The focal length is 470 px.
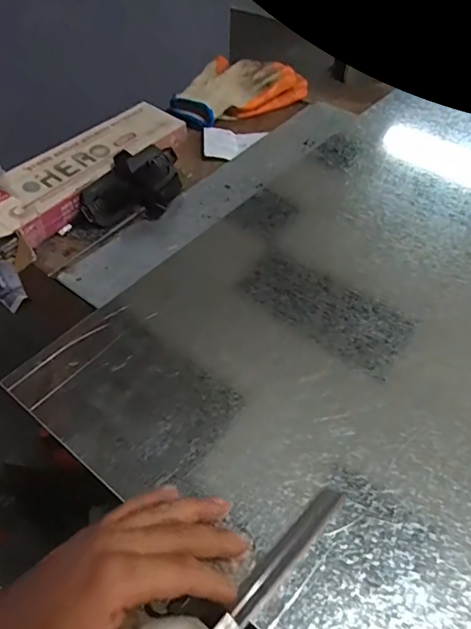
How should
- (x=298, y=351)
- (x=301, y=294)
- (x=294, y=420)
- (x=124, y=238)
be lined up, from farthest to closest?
1. (x=124, y=238)
2. (x=301, y=294)
3. (x=298, y=351)
4. (x=294, y=420)

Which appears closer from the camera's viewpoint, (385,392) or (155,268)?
(385,392)

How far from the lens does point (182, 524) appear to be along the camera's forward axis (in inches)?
12.14

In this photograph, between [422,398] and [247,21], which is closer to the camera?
[422,398]

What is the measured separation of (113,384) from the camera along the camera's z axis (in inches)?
16.86

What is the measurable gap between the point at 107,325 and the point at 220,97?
1.460 ft

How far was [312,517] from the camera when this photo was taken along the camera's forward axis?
0.35 meters

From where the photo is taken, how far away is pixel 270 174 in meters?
0.67

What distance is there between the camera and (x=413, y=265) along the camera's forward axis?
53.8cm

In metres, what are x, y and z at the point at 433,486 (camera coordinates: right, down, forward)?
(0.156, 0.135, 0.370)

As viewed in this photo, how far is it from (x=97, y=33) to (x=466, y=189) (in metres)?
1.70

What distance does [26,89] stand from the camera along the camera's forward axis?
5.435ft

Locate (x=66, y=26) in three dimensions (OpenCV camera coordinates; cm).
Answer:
(-61.6, -105.0, 170.9)

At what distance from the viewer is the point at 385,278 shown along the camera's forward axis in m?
0.53

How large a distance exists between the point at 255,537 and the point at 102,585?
5.06 inches

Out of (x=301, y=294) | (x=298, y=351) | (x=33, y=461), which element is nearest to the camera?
(x=298, y=351)

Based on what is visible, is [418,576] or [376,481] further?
[376,481]

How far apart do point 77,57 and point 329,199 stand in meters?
1.58

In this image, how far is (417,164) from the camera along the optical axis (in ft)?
2.24

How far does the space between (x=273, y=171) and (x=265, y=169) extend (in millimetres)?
13

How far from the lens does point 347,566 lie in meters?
0.33

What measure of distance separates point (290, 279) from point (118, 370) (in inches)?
8.16

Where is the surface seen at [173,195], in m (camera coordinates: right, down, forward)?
(-0.082, -0.158, 0.619)
